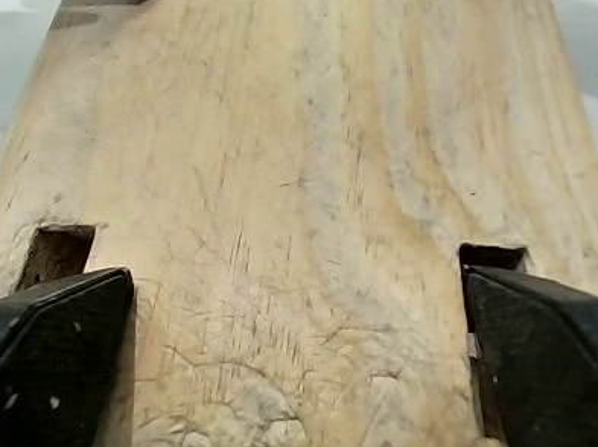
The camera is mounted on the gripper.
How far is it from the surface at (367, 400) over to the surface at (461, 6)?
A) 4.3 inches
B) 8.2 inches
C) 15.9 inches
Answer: A
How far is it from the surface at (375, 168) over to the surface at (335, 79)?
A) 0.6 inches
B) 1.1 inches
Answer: B
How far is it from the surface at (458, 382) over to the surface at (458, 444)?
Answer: 0.4 inches.
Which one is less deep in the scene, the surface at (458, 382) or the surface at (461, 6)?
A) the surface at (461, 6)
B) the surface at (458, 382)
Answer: B
